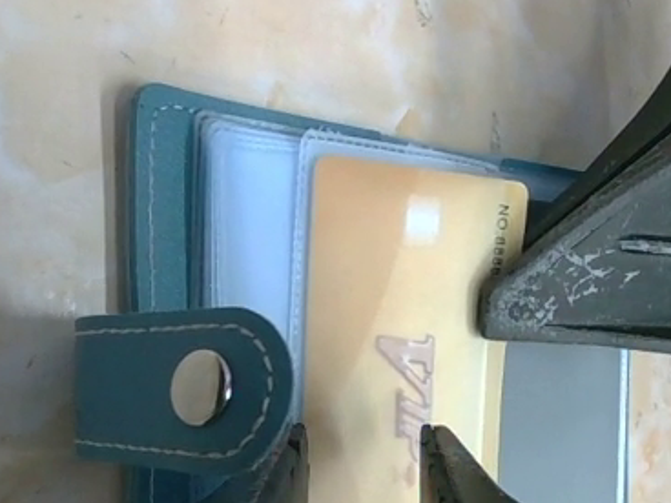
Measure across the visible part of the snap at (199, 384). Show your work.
True size ≈ 1.1 cm
Edge pixels: (199, 350), (199, 423)
Apparent size = 423 - 350 = 73 px
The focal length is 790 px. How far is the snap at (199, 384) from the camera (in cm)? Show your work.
Depth = focal length · true size / apparent size = 790 · 1.1 / 73 = 11.9 cm
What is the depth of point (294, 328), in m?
0.149
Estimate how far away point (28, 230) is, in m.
0.125
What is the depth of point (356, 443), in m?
0.160
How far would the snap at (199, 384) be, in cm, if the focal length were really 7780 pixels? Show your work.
Depth = focal length · true size / apparent size = 7780 · 1.1 / 73 = 117.2 cm
